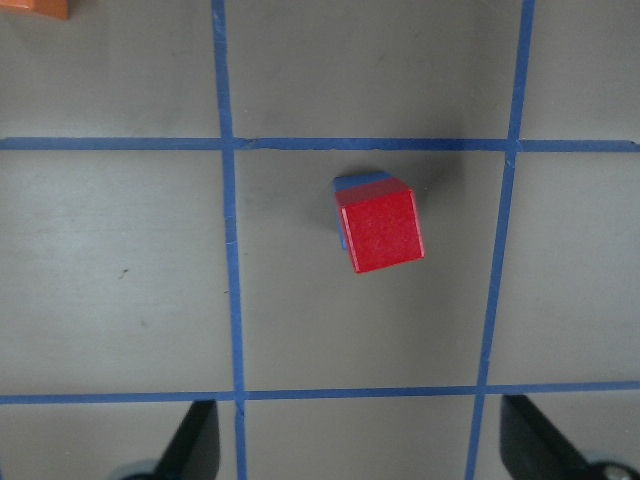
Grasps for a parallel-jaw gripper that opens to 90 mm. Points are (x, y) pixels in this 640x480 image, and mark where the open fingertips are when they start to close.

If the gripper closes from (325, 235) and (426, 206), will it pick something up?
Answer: Yes

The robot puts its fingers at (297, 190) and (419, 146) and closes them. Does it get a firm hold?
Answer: No

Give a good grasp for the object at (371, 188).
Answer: [[326, 233], [424, 208]]

